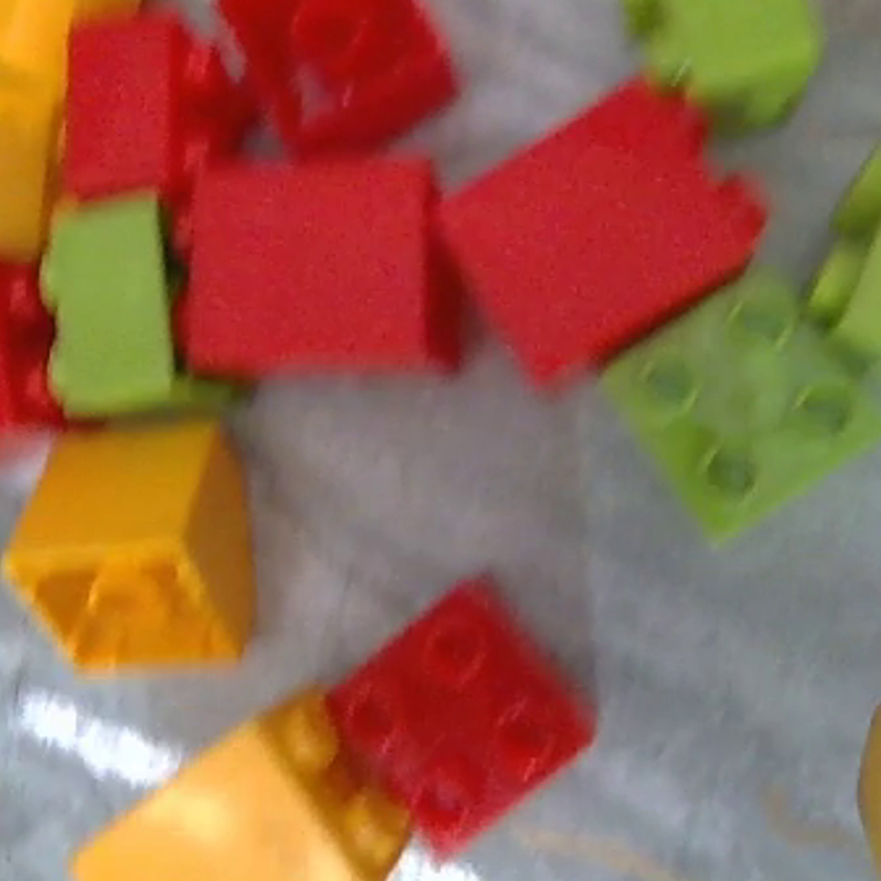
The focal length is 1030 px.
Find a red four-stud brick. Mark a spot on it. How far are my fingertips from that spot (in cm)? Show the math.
Where the fingertips would meet: at (424, 758), depth: about 9.3 cm
Red four-stud brick: at (457, 717), depth: about 15.7 cm
Ahead = object depth - fingertip depth = 15.7 - 9.3 = 6.4 cm
Right of the fingertips: about 0.6 cm
Down from the fingertips: about 1.8 cm
Distance = sqrt(ahead^2 + right^2 + down^2) = sqrt(6.4^2 + 0.6^2 + 1.8^2) = 6.7 cm
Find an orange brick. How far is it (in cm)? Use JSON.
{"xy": [226, 869], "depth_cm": 15.0}
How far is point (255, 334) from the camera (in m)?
0.159
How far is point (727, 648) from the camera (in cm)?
16.9
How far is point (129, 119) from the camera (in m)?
0.168
